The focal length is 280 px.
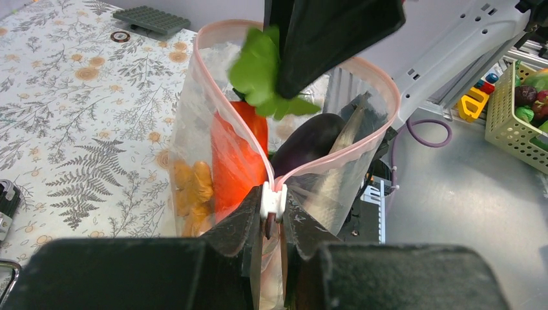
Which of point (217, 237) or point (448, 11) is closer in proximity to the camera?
point (217, 237)

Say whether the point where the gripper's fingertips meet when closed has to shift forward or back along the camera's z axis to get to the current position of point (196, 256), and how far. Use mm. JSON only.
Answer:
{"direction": "back", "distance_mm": 117}

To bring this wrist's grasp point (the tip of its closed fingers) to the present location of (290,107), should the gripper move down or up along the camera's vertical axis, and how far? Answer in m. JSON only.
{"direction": "up", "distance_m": 0.051}

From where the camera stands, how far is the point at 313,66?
0.527 feet

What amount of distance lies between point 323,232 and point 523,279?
58.0 cm

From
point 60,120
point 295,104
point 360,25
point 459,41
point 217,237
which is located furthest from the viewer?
point 60,120

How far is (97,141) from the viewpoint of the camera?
0.457 meters

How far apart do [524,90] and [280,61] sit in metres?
0.758

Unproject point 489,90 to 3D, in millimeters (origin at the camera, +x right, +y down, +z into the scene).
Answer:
(570, -179, 731)

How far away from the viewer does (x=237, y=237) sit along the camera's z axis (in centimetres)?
8.0

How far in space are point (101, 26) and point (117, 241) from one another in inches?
30.51

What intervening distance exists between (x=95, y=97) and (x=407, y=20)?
655 millimetres

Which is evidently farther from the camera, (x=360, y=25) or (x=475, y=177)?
(x=475, y=177)

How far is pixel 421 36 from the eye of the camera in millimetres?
619

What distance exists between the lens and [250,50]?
15.7 centimetres

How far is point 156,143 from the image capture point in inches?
18.80

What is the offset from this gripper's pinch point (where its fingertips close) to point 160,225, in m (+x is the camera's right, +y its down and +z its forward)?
(-0.162, 0.079, 0.248)

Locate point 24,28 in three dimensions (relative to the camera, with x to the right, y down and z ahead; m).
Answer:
(-0.525, -0.272, 0.578)

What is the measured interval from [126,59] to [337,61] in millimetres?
567

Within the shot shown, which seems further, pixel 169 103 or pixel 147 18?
pixel 147 18

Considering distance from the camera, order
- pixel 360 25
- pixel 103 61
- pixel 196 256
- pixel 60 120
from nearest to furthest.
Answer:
pixel 196 256, pixel 360 25, pixel 60 120, pixel 103 61

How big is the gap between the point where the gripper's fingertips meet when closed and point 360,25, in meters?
0.105

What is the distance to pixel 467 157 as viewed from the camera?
61.5 centimetres

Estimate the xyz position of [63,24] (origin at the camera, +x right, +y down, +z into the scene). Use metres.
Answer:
(-0.470, -0.297, 0.610)

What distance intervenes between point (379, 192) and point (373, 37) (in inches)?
15.77

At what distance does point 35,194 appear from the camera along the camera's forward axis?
388mm

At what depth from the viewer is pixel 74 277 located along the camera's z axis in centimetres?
3.1
